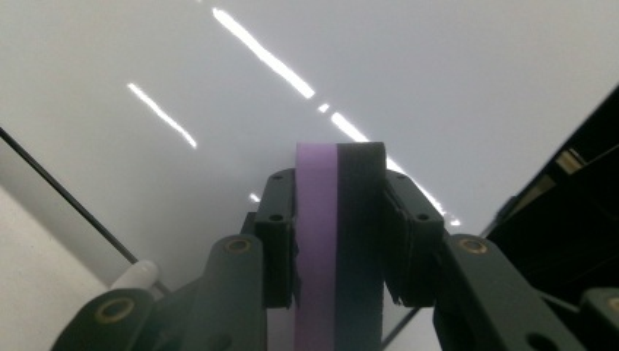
depth to the surface at (301,202) = 0.085 meters
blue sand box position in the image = Not found
